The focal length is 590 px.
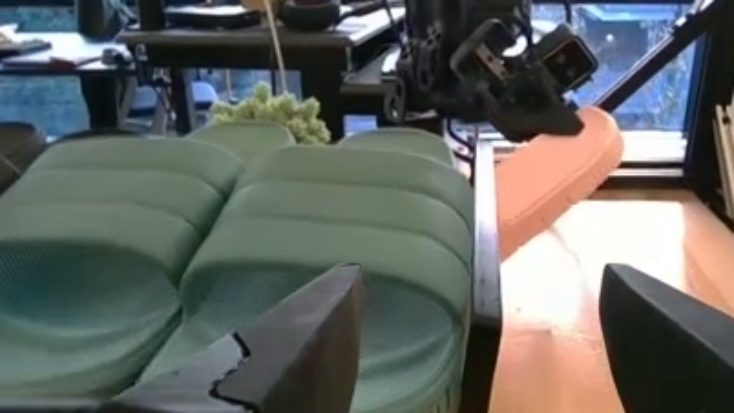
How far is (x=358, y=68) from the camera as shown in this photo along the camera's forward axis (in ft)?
3.708

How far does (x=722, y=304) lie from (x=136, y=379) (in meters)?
0.498

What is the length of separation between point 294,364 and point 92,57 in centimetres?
229.4

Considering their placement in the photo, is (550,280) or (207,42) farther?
(207,42)

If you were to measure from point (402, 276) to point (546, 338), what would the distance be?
0.319 meters

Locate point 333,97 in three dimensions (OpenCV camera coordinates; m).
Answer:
(-0.059, -0.199, 1.092)

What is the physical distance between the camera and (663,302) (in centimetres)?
8.4

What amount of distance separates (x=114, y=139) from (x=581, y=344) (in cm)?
37.1

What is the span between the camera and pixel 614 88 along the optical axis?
0.704 meters

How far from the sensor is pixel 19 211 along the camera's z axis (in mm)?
246

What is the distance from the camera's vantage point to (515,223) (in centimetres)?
41.4

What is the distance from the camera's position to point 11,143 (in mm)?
410

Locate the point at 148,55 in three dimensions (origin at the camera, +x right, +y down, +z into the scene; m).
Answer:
(-0.408, -0.286, 1.158)

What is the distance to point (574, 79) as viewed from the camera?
1.772ft

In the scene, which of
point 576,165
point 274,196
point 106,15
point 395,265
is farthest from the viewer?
point 106,15

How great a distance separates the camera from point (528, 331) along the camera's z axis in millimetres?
486

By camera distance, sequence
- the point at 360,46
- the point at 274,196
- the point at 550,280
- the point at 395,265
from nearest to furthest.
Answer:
the point at 395,265
the point at 274,196
the point at 550,280
the point at 360,46

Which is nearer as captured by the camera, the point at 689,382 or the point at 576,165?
the point at 689,382

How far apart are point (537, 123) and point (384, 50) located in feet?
2.558

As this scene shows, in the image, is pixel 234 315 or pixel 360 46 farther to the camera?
pixel 360 46

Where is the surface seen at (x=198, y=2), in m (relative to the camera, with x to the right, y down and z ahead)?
(-0.353, -0.432, 1.282)

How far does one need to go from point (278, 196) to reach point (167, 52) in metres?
1.013

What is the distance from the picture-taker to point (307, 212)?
0.222 metres
